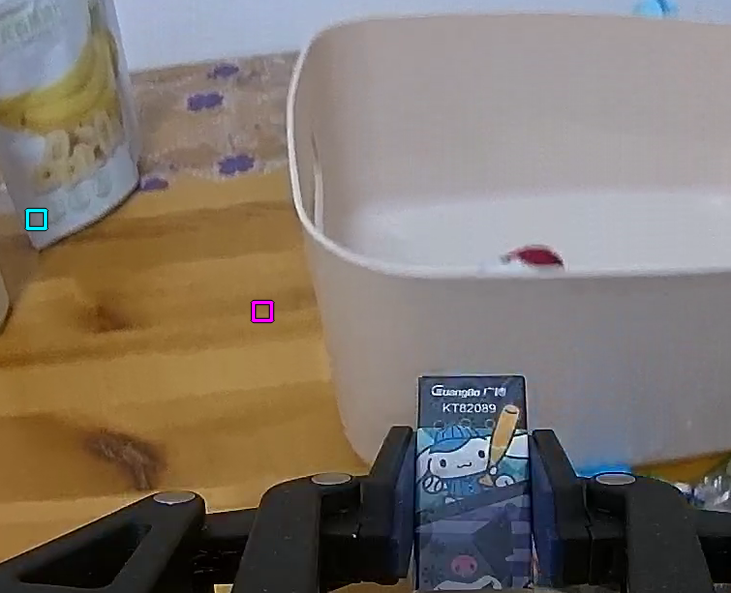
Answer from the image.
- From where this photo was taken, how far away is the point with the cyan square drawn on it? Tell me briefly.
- Somewhere near 0.389m.
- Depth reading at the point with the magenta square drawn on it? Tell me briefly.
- 0.352m from the camera.
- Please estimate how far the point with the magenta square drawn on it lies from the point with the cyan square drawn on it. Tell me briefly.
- They're about 0.156m apart.
